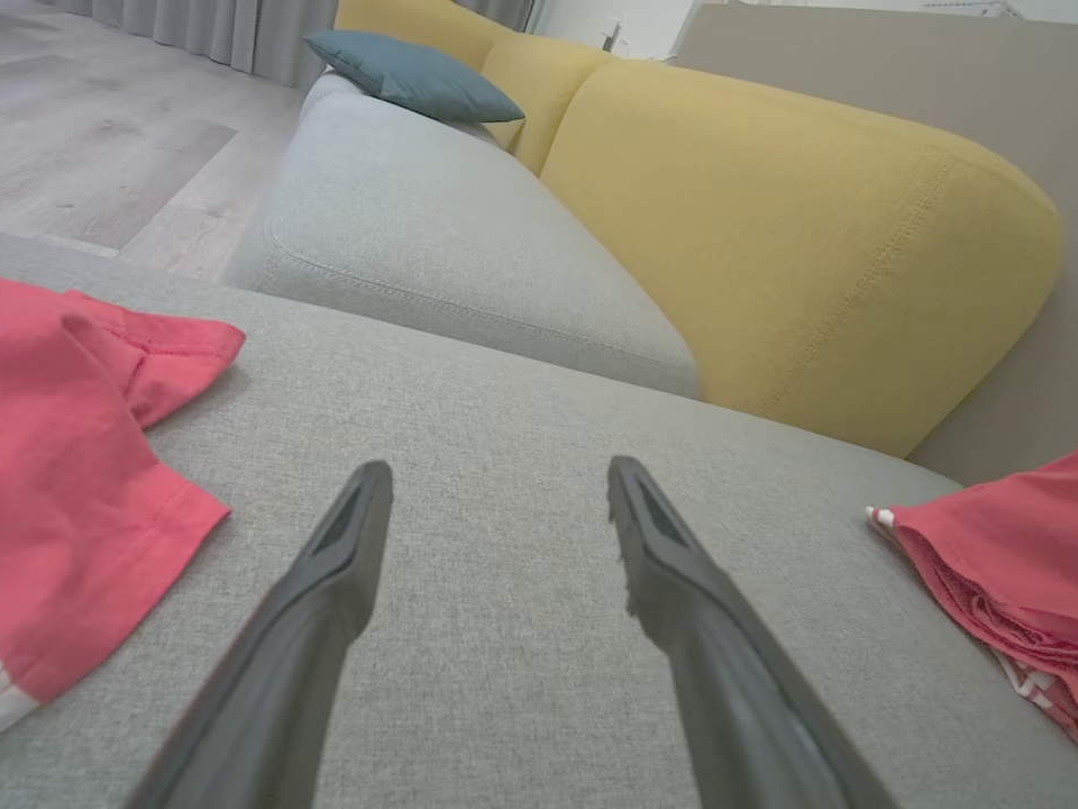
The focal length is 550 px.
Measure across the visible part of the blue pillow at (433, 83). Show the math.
Actual size ≈ 65.1 cm
Opposite edges: (308, 37), (523, 116)
Size in the image = √((523 - 308)² + (116 - 37)²) = 229 px
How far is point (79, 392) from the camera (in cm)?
16.8
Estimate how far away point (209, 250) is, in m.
1.168
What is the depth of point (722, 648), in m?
0.066
